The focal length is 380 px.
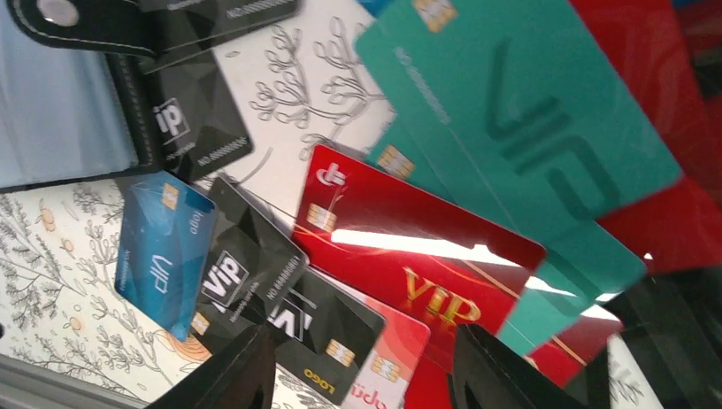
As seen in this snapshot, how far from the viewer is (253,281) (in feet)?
0.542

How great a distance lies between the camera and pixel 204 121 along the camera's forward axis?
15.6cm

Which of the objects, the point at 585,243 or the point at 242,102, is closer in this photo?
the point at 585,243

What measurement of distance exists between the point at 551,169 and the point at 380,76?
59mm

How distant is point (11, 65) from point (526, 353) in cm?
24.6

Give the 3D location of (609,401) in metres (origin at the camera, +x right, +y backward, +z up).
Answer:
(0.082, -0.124, -0.065)

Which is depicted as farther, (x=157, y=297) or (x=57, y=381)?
(x=57, y=381)

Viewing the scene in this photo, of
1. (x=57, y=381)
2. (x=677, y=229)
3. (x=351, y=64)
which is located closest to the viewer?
(x=677, y=229)

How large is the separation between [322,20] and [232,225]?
8.9 cm

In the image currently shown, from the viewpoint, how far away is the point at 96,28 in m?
0.129

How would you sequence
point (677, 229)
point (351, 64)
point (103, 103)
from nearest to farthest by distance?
point (677, 229) < point (351, 64) < point (103, 103)

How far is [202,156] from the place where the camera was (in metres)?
0.161

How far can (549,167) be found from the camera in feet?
0.353

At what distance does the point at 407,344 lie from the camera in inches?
5.67

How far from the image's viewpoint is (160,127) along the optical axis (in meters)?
0.165

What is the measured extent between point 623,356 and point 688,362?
1.6 cm

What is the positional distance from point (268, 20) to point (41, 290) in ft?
0.760

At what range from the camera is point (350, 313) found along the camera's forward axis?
15.0 cm

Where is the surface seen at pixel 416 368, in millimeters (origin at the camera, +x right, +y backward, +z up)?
(21, -146, -64)

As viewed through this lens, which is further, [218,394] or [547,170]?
[547,170]

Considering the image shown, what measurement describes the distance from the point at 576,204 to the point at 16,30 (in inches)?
9.06

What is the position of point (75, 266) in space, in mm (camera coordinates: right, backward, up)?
(-165, -216, -35)

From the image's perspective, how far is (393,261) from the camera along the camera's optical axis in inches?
5.41
